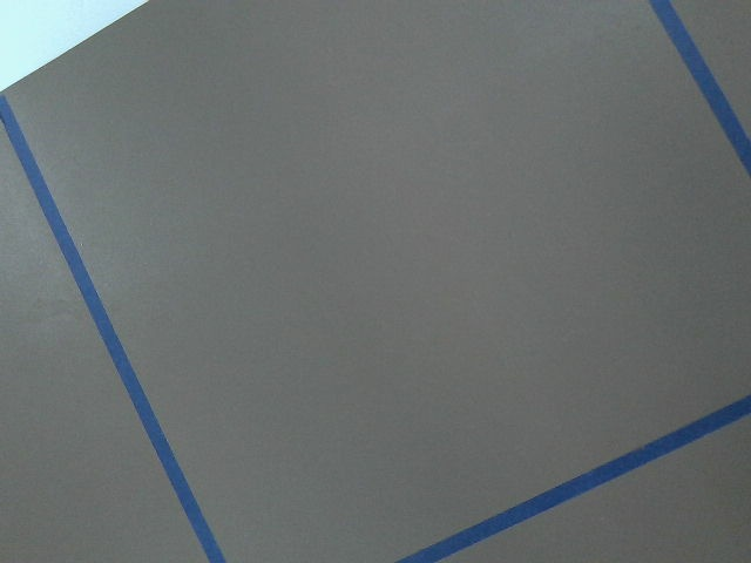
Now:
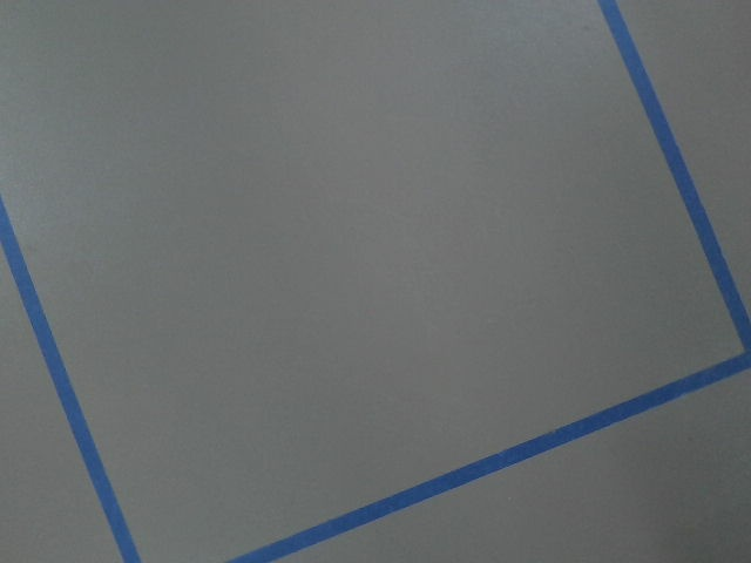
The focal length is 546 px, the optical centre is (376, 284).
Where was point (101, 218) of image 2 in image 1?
[175, 273]
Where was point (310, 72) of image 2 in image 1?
[358, 109]
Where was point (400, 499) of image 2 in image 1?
[490, 524]
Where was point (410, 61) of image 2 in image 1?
[456, 85]
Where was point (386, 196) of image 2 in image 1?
[445, 223]
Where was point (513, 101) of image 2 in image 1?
[566, 112]
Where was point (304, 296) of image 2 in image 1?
[374, 330]
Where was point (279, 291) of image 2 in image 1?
[349, 327]
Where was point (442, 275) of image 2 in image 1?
[511, 296]
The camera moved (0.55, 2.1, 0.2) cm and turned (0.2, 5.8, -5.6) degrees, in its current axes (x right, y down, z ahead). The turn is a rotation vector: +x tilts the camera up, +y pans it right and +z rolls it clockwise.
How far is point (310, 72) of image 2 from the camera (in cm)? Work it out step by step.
Same point in image 1: (358, 109)
Lens distortion: small
Without the rotation = (358, 109) rotated by (-0.2, -5.8, 5.6) degrees = (320, 106)
Disparity in y = 106 - 72 = 34 px
Pixels from centre = 106 - 284 = -178 px
Depth = (focal length · move down - pixels from centre · move ahead) / disparity = (546 · 2.1 - (-178) · 0.2) / 34 = (1146.6 - (-35.6)) / 34 = 1182.2 / 34 = 34.8 cm
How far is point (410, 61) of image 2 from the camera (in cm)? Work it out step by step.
Same point in image 1: (456, 85)
Lens distortion: small
Without the rotation = (456, 85) rotated by (-0.2, -5.8, 5.6) degrees = (419, 95)
Disparity in y = 95 - 61 = 34 px
Pixels from centre = 95 - 284 = -189 px
Depth = (focal length · move down - pixels from centre · move ahead) / disparity = (546 · 2.1 - (-189) · 0.2) / 34 = (1146.6 - (-37.8)) / 34 = 1184.4 / 34 = 34.8 cm
